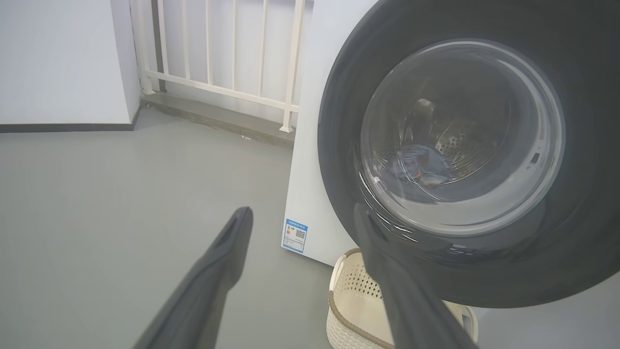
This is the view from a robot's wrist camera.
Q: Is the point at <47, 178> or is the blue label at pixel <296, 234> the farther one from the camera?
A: point at <47, 178>
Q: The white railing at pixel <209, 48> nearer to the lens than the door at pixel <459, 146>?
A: no
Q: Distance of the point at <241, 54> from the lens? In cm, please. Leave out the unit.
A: 134.9
